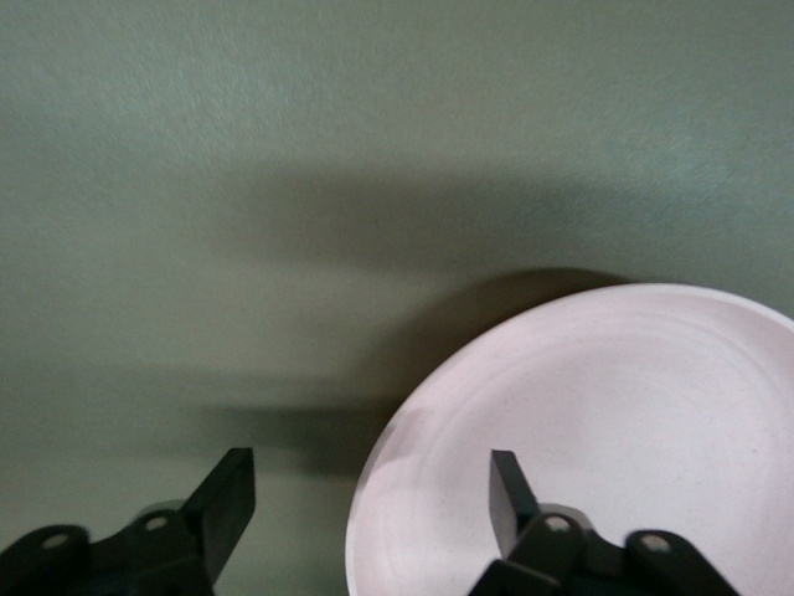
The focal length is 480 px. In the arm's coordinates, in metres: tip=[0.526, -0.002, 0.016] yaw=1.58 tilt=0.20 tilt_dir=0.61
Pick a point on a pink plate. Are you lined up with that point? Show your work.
Pink plate: pixel (640, 400)
Going straight down, the gripper lands at: (370, 485)
Gap right in the picture ≈ 0.098 m
Gap up in the picture ≈ 0.022 m
Picture right, in the arm's axes = (cos(yaw), sin(yaw)) = (cos(1.58), sin(1.58)) = (-0.009, 1.000)
Picture up, in the arm's axes = (-sin(yaw), cos(yaw)) = (-1.000, -0.009)
Move = gap right × picture right + gap up × picture up = 0.098 × (-0.009, 1.000) + 0.022 × (-1.000, -0.009) = (-0.023, 0.098) m
Goal = tip + move = (0.526, -0.002) + (-0.023, 0.098) = (0.503, 0.096) m
Distance to move = √((-0.023)² + 0.098²) = 0.101 m
Lined up (within 0.02 m)? 0.101 ≥ 0.02, so no
